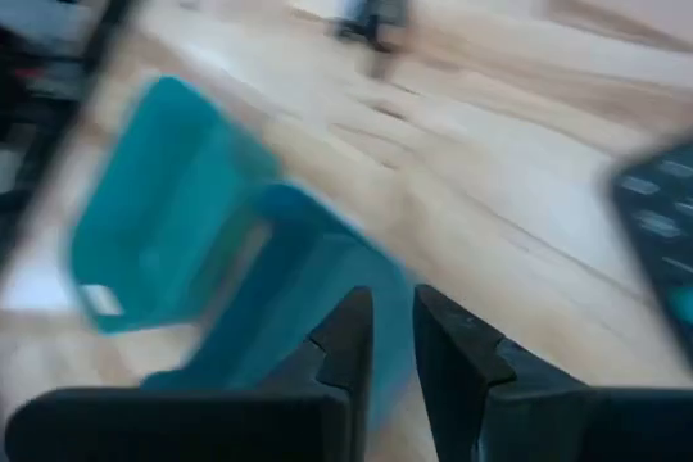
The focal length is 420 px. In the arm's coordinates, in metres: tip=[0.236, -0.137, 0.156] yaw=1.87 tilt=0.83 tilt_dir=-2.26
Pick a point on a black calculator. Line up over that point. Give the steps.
Black calculator: at (684, 191)
Where the gripper would land: (509, 336)
Error right in the image ≈ 0.091 m
Error up in the image ≈ 0.063 m
Image right, in the arm's axes = (cos(yaw), sin(yaw)) = (cos(1.87), sin(1.87)) = (-0.295, 0.956)
Image up, in the arm's axes = (-sin(yaw), cos(yaw)) = (-0.956, -0.295)
Move = error right × image right + error up × image up = 0.091 × (-0.295, 0.956) + 0.063 × (-0.956, -0.295) = (-0.087, 0.068) m
Goal = tip + move = (0.236, -0.137) + (-0.087, 0.068) = (0.149, -0.069) m
Length of the move = √((-0.087)² + 0.068²) = 0.110 m
Lined up to begin with (within 0.02 m)? 0.110 ≥ 0.02, so no
